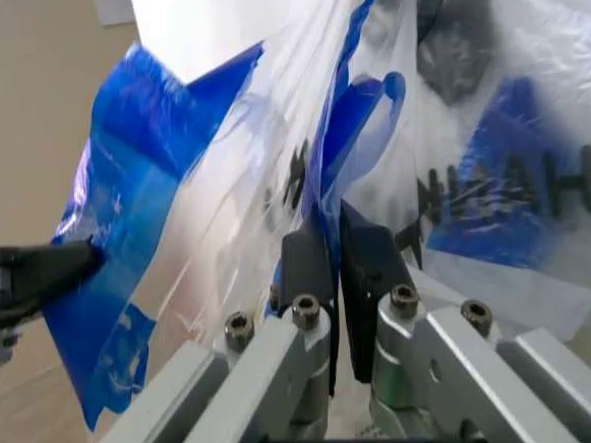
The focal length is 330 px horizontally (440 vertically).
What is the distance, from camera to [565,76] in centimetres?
17.9

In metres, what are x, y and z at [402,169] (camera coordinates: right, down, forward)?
(0.078, -0.029, 0.241)

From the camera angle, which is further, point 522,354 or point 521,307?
point 521,307

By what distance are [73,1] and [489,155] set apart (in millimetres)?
2277

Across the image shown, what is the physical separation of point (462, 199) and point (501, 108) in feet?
0.158

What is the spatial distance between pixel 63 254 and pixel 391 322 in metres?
0.132

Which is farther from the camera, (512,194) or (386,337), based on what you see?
(512,194)

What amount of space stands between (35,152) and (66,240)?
2.033 meters

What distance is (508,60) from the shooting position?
7.77 inches

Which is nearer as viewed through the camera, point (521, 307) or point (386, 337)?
point (386, 337)

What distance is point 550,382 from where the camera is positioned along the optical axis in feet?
0.220

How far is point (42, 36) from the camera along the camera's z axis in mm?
1729

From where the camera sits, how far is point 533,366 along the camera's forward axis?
0.071 m

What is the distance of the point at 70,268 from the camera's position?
0.442ft

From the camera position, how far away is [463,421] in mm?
70

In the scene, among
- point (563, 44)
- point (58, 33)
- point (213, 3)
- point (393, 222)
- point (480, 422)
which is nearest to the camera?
point (480, 422)

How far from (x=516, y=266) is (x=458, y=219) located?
0.040m

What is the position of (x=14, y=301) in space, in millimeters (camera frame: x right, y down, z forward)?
(-112, 24, 129)

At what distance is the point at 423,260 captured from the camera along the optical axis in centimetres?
23.3

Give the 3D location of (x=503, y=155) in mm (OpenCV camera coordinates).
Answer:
(129, -31, 205)

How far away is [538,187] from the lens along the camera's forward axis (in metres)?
0.193

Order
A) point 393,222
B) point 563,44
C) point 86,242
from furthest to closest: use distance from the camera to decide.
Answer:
point 393,222 → point 563,44 → point 86,242

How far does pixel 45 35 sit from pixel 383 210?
2180mm
